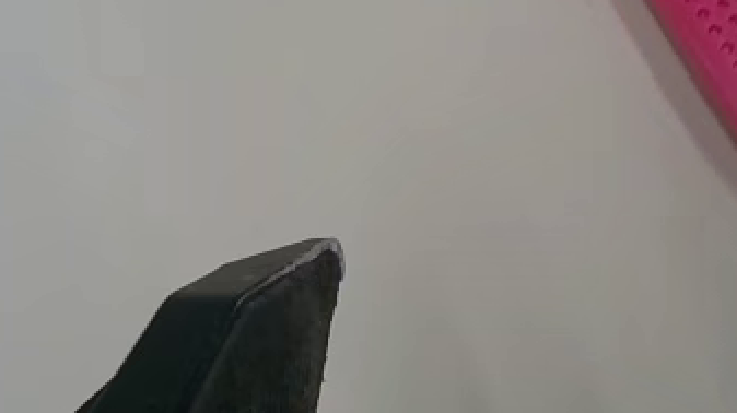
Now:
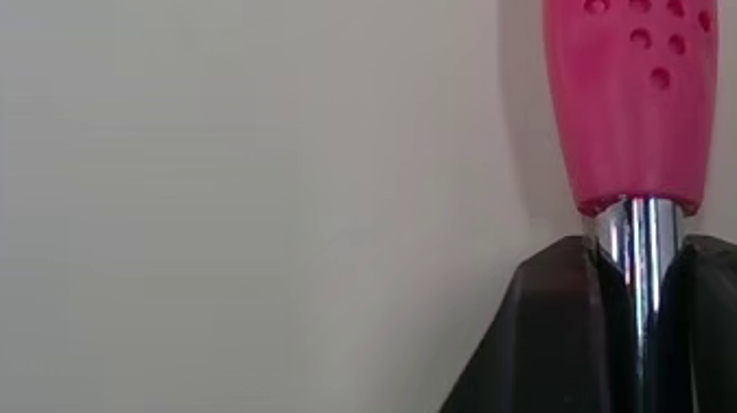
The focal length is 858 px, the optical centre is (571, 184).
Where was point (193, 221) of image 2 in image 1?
out of view
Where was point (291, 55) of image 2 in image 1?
out of view
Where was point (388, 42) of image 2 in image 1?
out of view
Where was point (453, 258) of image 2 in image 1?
out of view
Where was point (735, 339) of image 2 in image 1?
on the gripper
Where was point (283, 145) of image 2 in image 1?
out of view
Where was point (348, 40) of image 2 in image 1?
out of view
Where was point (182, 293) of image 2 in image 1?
out of view
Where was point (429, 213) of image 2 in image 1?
out of view
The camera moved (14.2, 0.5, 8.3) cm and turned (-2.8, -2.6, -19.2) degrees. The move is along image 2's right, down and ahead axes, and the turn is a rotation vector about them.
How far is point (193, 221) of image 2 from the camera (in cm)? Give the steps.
In image 1: out of view, so can't triangulate
Estimated depth ≈ 9.8 cm
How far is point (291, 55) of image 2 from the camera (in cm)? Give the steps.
In image 1: out of view, so can't triangulate
Estimated depth ≈ 10.4 cm
